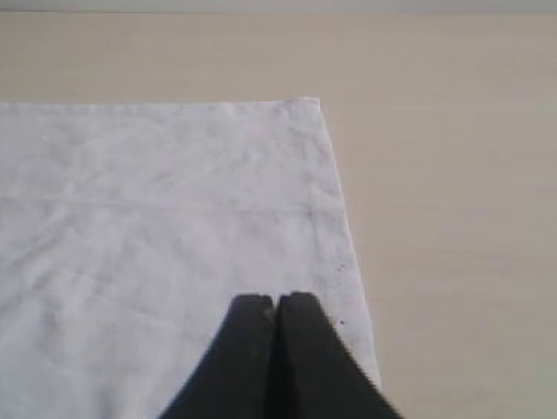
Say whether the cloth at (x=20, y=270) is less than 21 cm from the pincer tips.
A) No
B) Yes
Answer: A)
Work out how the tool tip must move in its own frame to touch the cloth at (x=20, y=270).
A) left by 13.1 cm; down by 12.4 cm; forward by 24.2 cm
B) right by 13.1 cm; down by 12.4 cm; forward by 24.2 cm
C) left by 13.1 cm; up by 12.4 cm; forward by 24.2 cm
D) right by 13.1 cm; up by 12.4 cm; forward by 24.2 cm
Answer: A)
